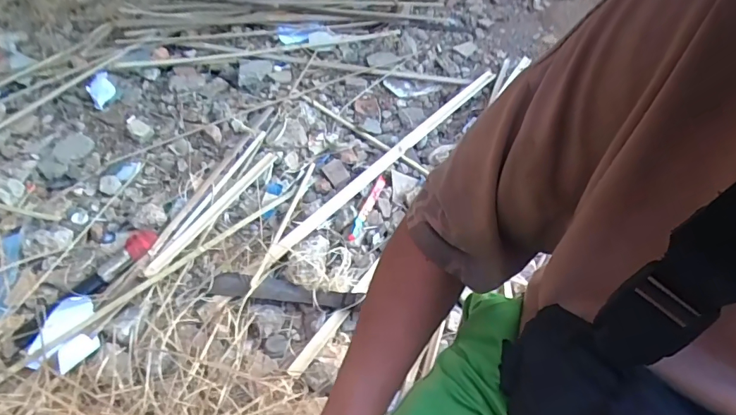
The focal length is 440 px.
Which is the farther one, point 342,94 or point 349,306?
point 342,94

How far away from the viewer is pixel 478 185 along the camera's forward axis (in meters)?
0.330

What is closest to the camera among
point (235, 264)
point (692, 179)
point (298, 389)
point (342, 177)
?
point (692, 179)

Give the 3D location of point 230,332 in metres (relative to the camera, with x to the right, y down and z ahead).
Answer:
(-0.255, 0.231, 0.816)

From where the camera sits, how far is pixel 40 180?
1.110 metres

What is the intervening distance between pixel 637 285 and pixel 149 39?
167.4cm

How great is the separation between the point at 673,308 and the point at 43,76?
1719 millimetres

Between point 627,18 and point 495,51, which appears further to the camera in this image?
point 495,51

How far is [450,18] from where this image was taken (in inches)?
53.67

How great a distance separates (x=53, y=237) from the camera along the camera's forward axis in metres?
0.953

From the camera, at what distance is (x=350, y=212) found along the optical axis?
3.056ft

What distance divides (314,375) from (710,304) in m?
0.673

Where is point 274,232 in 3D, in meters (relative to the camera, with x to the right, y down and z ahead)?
(-0.203, 0.054, 0.956)

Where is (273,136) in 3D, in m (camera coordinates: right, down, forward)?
(-0.234, -0.175, 1.087)

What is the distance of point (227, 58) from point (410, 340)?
4.058 feet

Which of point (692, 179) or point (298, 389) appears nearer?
point (692, 179)

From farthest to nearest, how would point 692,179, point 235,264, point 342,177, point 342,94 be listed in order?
point 342,94 → point 342,177 → point 235,264 → point 692,179

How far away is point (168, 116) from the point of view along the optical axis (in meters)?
1.225

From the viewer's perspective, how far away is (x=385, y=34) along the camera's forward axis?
132.7 cm

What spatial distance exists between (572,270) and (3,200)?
1.266 meters

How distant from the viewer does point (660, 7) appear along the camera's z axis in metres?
0.193

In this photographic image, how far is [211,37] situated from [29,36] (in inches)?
27.46

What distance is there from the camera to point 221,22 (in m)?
1.551
